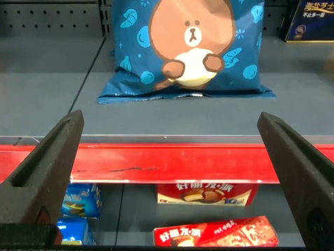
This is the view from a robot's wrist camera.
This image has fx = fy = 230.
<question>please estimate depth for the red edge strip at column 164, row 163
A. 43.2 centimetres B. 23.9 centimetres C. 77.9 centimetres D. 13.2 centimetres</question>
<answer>B. 23.9 centimetres</answer>
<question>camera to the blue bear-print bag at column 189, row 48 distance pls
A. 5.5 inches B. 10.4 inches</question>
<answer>B. 10.4 inches</answer>
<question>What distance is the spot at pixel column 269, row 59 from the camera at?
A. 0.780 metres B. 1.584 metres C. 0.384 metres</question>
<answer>C. 0.384 metres</answer>
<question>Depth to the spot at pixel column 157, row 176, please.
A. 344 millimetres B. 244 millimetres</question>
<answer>B. 244 millimetres</answer>
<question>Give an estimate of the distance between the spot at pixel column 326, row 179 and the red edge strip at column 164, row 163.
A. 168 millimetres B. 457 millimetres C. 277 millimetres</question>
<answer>A. 168 millimetres</answer>
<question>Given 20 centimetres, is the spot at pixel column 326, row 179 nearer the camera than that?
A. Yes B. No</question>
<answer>A. Yes</answer>
